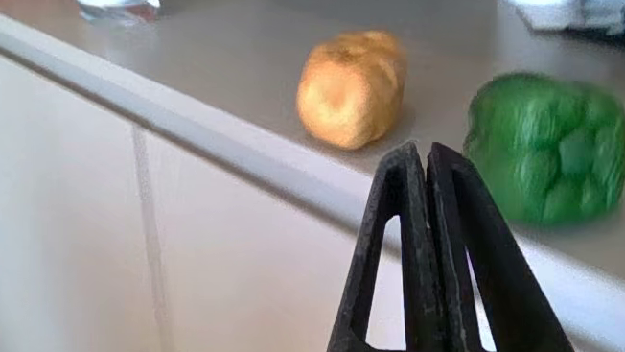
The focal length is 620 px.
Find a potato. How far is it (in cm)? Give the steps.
Pixel: (351, 86)
Endpoints: (351, 32), (351, 150)
Size in the image = 150 - 32 = 118 px
Actual size: about 7.4 cm
Depth = focal length * actual size / size in the image = 620 * 7.4 / 118 = 38.9 cm
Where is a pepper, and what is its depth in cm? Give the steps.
Pixel: (549, 148)
Endpoints: (534, 226), (557, 79)
Size in the image = sqrt((557 - 534)^2 + (226 - 79)^2) = 149 px
Actual size: about 7.0 cm
Depth = focal length * actual size / size in the image = 620 * 7.0 / 149 = 29.1 cm
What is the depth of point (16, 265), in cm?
82.4
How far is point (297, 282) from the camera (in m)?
0.441
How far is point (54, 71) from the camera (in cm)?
58.4
